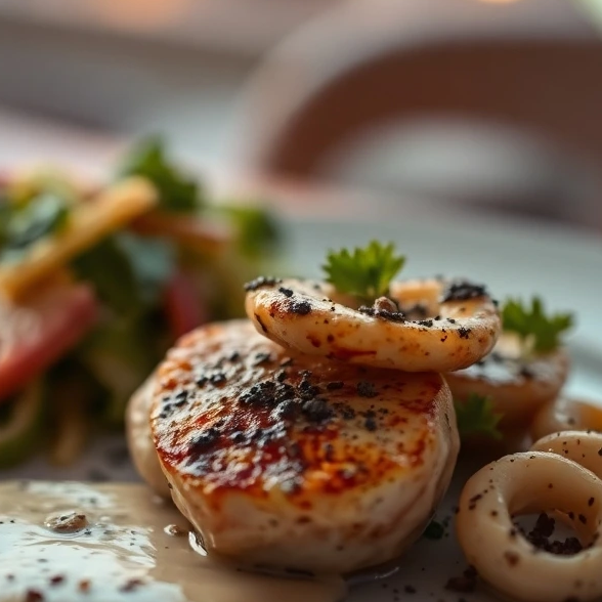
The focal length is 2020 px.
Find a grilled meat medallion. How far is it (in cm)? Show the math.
Pixel: (299, 450)
Opposite edges: (153, 409), (443, 490)
Size in the image = sqrt((443 - 153)^2 + (490 - 409)^2) = 301 px
True size: about 5.5 cm
Depth = focal length * true size / size in the image = 2020 * 5.5 / 301 = 36.9 cm
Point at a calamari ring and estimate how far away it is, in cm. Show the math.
Pixel: (381, 326)
Opposite edges: (249, 313), (501, 330)
Size in the image = sqrt((501 - 249)^2 + (330 - 313)^2) = 253 px
True size: about 4.7 cm
Depth = focal length * true size / size in the image = 2020 * 4.7 / 253 = 37.5 cm
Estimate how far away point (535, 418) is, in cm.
41.2
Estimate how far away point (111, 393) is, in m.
0.473
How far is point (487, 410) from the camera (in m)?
0.402
